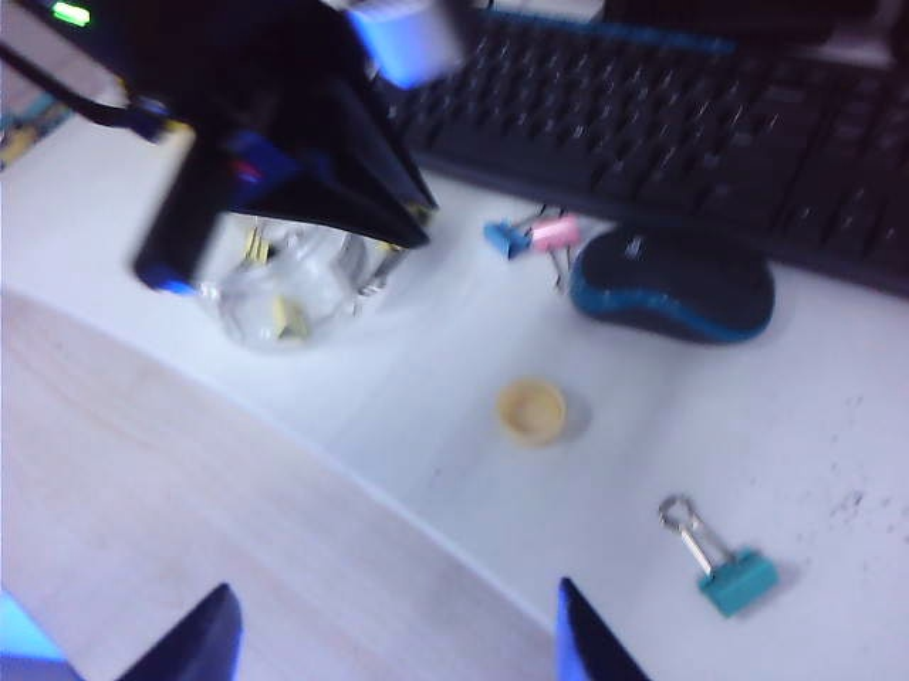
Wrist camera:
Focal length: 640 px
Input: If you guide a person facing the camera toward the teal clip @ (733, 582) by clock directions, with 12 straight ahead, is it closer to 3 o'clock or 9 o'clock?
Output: 9 o'clock
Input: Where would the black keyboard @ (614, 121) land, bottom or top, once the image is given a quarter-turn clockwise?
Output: bottom
